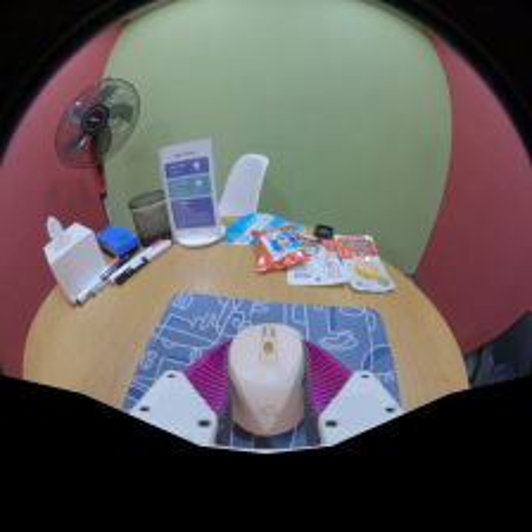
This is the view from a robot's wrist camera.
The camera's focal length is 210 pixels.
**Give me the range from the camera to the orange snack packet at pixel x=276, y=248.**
The camera is 13.7 inches from the orange snack packet at pixel x=276, y=248.

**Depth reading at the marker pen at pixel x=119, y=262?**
12.9 inches from the camera.

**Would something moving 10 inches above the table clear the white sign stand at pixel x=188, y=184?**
yes

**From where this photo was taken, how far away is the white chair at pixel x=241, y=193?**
About 31.6 inches.

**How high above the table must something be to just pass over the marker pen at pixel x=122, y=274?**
Its top is 0.6 inches up.

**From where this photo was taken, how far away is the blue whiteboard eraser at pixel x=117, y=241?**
It's about 13.4 inches away.

